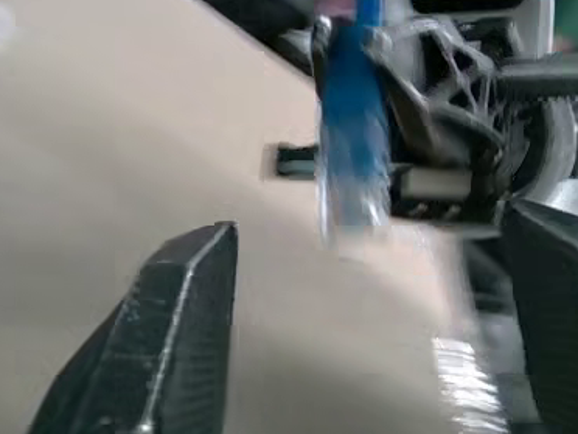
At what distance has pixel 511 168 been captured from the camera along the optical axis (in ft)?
0.59

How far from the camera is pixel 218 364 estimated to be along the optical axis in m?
0.08

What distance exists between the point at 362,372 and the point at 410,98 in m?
0.19

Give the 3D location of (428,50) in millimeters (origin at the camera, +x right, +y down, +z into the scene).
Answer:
(39, -47, 169)

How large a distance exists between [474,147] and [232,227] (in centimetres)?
9.7

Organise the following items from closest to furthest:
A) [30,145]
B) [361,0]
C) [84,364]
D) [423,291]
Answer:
1. [84,364]
2. [361,0]
3. [30,145]
4. [423,291]

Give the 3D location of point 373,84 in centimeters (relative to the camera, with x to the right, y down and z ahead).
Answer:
(2.2, -3.4, 15.6)

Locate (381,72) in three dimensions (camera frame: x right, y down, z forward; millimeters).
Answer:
(24, -38, 158)

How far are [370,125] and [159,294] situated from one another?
93mm

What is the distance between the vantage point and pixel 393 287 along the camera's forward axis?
0.40 meters

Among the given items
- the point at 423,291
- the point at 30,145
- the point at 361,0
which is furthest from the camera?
the point at 423,291

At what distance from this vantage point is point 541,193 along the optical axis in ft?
0.60

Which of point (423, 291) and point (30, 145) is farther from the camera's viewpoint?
point (423, 291)

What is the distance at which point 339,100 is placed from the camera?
0.15 m

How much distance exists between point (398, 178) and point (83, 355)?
0.12 metres

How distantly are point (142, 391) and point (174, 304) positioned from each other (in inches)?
0.49

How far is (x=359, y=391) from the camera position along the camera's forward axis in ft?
0.97

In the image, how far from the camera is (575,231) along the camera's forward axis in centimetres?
7.9

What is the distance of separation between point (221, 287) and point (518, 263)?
0.145 feet

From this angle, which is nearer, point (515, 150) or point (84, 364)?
point (84, 364)

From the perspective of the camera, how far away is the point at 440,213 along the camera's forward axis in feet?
0.57

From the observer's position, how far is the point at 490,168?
0.563ft
